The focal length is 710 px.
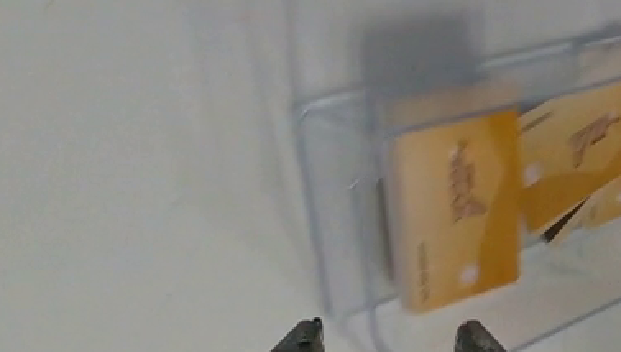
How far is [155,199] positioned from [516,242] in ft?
0.488

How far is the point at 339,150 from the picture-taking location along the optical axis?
0.275 m

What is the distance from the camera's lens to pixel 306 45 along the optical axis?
0.860 feet

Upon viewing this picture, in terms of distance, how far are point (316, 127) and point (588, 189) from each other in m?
0.145

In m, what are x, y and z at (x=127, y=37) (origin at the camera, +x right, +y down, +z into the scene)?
(-0.057, -0.043, 0.237)

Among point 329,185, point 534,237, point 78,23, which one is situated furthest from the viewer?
point 534,237

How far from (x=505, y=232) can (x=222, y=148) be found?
0.122 metres

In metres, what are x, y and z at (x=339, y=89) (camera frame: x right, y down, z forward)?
(0.012, -0.032, 0.271)

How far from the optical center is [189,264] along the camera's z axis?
259mm

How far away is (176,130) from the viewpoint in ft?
0.816

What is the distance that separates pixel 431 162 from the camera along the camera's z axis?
26.9 cm

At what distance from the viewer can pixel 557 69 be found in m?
0.312

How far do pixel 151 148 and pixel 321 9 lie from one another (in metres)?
0.078

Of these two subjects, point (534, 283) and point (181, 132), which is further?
point (534, 283)

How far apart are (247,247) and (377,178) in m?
0.059

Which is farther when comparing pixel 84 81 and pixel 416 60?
pixel 416 60

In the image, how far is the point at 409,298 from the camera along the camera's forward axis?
0.280 meters

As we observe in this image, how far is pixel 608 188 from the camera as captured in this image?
33.3cm

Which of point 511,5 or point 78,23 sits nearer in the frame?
point 78,23

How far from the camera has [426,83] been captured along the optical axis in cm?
28.6

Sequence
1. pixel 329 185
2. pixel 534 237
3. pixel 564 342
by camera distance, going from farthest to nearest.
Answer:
pixel 564 342
pixel 534 237
pixel 329 185

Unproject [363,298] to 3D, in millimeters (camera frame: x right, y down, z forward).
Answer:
(23, 52, 294)
